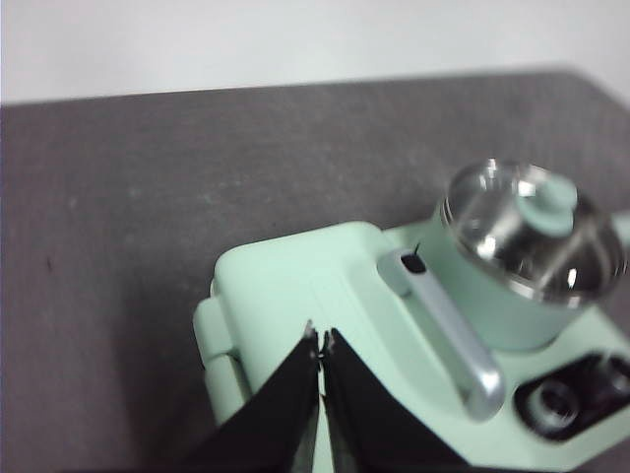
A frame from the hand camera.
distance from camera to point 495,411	12 in
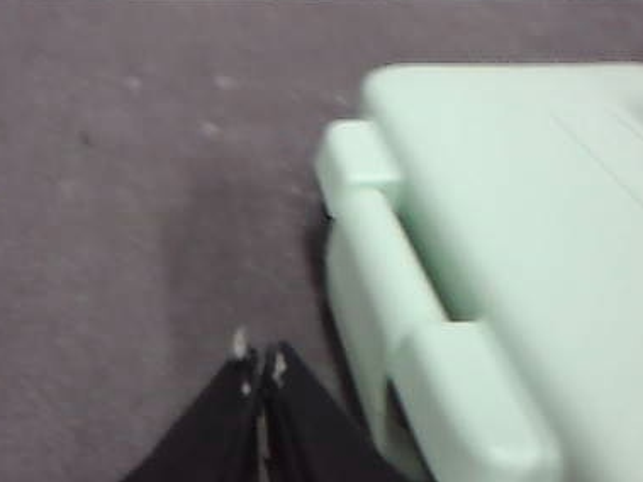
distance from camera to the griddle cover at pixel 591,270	9 in
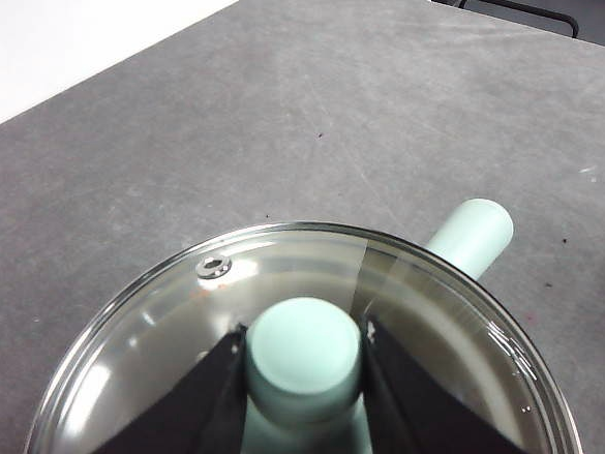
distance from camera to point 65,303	13 in
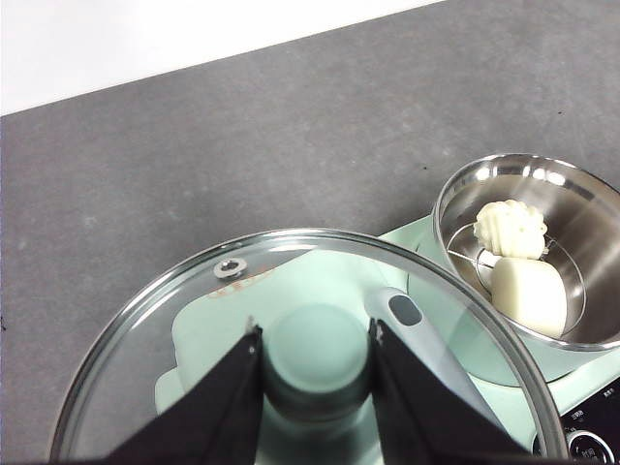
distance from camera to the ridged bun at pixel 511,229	14 in
